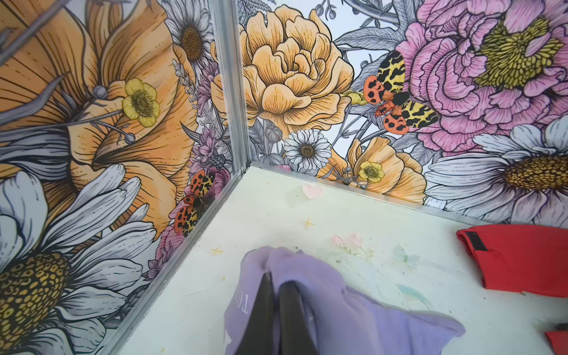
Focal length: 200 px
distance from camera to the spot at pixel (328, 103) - 44.7 centimetres.
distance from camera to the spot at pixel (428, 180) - 46.1 centimetres.
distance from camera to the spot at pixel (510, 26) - 29.0 centimetres.
